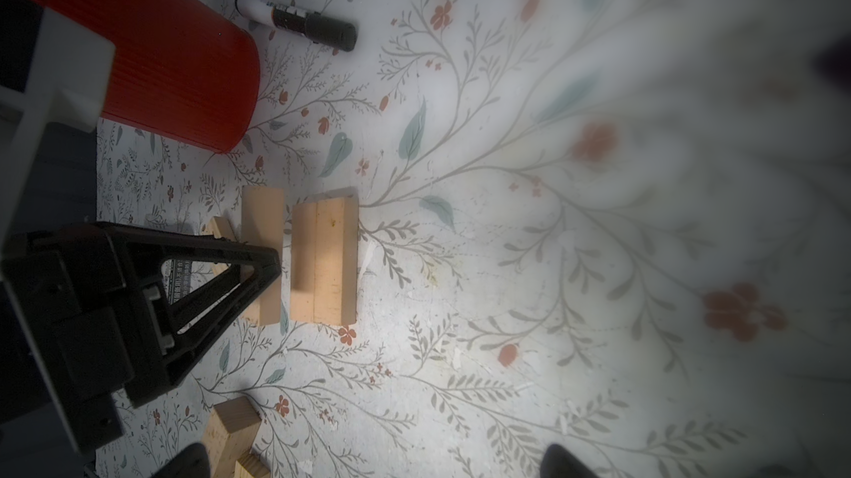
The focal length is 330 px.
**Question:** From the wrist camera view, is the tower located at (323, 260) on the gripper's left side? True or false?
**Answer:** true

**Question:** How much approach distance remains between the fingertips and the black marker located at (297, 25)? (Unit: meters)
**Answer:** approximately 0.221 m

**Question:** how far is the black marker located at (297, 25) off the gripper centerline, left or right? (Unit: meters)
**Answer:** left 0.051 m

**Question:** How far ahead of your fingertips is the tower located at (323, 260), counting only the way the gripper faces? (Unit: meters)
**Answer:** approximately 0.133 m

